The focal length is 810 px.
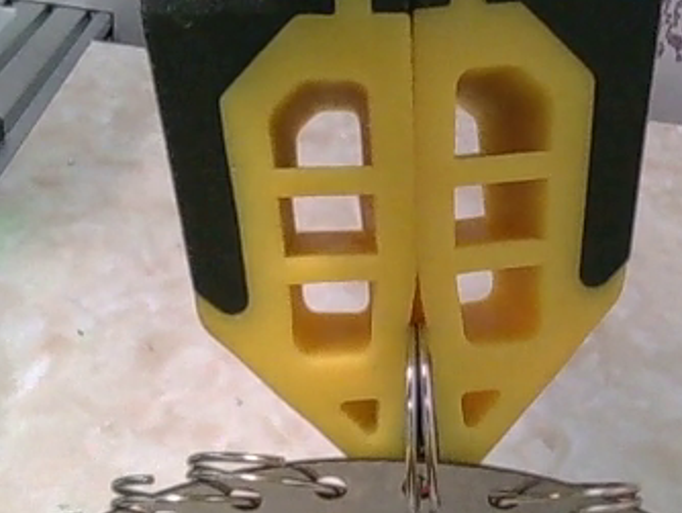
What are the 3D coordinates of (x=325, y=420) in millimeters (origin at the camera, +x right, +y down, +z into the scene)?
(-2, 20, 101)

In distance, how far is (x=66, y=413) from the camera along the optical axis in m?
0.302

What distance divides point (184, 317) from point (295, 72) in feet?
0.929

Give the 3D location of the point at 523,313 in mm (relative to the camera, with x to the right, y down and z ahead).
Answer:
(23, 7, 99)

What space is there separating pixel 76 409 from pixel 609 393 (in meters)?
0.221

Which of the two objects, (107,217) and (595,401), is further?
(107,217)

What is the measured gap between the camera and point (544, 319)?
0.318 feet

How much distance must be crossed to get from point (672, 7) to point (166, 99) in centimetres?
67.1

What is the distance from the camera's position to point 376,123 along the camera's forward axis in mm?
86

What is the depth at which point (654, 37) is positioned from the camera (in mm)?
83

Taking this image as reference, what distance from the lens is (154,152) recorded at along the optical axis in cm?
47.6

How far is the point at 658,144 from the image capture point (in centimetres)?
60.2

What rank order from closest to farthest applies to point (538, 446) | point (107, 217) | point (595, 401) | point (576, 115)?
point (576, 115), point (538, 446), point (595, 401), point (107, 217)

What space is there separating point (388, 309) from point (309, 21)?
34 millimetres

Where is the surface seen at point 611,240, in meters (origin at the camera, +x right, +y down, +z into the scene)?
(0.032, -0.002, 0.093)

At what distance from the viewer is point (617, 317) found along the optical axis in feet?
1.312

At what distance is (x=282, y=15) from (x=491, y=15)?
0.021 metres

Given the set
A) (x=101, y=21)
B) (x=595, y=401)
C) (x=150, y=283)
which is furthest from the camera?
(x=101, y=21)

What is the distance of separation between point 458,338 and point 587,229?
0.066 feet

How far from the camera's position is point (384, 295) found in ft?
0.309

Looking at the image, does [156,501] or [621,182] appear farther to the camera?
[156,501]

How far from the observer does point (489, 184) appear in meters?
0.090

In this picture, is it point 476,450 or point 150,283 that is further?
point 150,283
